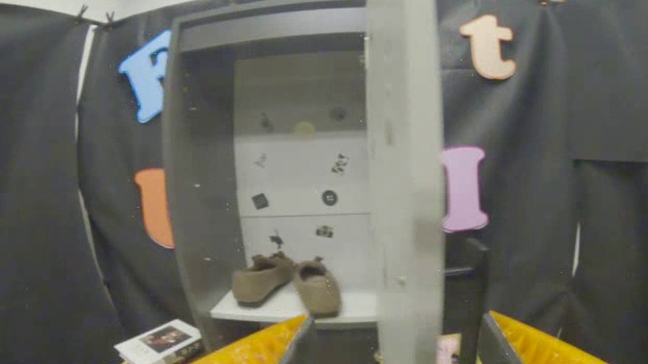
[request] Need depth of the small white box at (x=160, y=344) from the camera.
[reply] 76.7 cm
[request] Determine the distance from point (x=321, y=8) to the grey shoe cabinet at (x=208, y=153).
[reply] 39.9 cm
[request] How far away from the viewer does the grey shoe cabinet at (x=208, y=153) sit?
[reply] 70.3 cm
